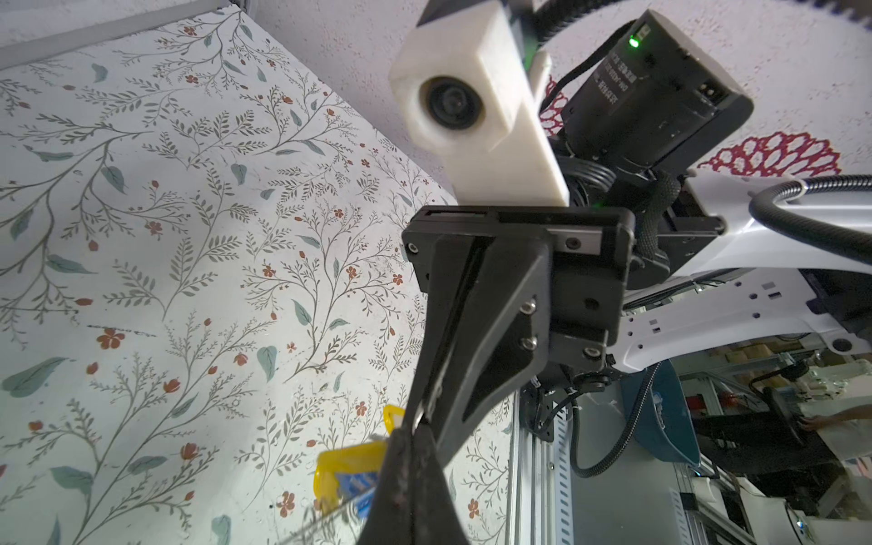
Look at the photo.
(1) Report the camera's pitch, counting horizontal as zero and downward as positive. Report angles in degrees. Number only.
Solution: 42
